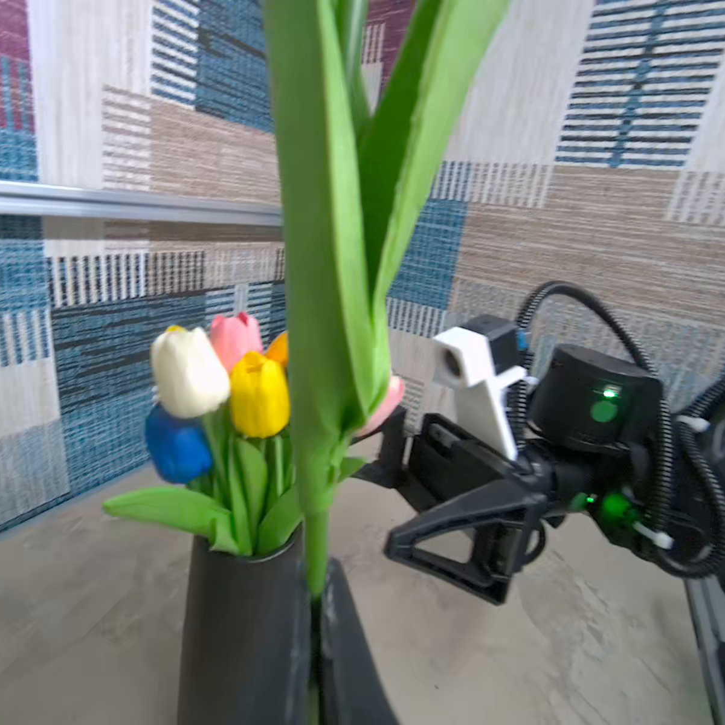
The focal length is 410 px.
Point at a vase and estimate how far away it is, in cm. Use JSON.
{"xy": [246, 595], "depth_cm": 24.4}
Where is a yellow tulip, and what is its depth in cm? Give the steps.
Location: (258, 373)
Opposite edges: (260, 353), (260, 437)
Size in the image = 437 - 353 = 84 px
Physical size: about 4.3 cm
Distance = focal length * physical size / size in the image = 410 * 4.3 / 84 = 21.0 cm
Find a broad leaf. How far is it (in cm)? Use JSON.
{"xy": [173, 507], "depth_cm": 20.9}
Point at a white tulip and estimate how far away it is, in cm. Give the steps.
Location: (190, 373)
Opposite edges: (155, 378), (221, 363)
Size in the image = sqrt((221 - 155)^2 + (378 - 363)^2) = 68 px
Physical size: about 3.3 cm
Distance = focal length * physical size / size in the image = 410 * 3.3 / 68 = 19.9 cm
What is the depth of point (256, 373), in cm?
21.2
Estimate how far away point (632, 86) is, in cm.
57.1
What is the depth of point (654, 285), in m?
0.602
